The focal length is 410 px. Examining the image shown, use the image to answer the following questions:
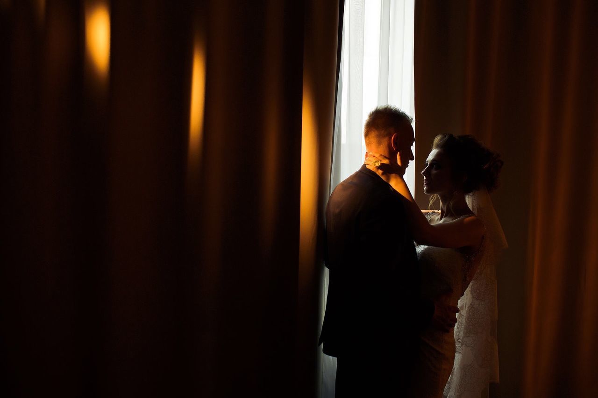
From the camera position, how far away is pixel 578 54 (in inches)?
95.6

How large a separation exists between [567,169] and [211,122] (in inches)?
82.8

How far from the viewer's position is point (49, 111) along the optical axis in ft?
5.41

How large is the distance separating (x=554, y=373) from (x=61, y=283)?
273 centimetres

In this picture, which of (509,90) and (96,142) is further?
(509,90)

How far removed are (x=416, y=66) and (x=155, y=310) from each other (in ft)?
5.82

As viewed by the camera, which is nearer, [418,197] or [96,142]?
[96,142]

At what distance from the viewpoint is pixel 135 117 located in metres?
1.76

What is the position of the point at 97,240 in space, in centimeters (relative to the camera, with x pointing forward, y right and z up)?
(172, -85, -17)

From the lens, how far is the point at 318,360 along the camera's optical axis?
6.57 ft

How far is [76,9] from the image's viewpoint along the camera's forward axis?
1.67m

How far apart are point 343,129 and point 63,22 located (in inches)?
51.2

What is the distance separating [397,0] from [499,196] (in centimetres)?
125

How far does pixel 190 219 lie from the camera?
1.85 m

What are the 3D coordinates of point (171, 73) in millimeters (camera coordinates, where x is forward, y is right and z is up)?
(1803, -562, 555)

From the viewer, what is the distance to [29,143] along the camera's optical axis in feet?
5.38

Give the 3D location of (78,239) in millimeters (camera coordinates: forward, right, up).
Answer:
(1701, -918, -167)

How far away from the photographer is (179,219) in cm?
183

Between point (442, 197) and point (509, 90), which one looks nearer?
point (442, 197)

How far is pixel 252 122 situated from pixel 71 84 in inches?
30.1

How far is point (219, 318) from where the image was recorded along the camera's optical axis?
189 centimetres
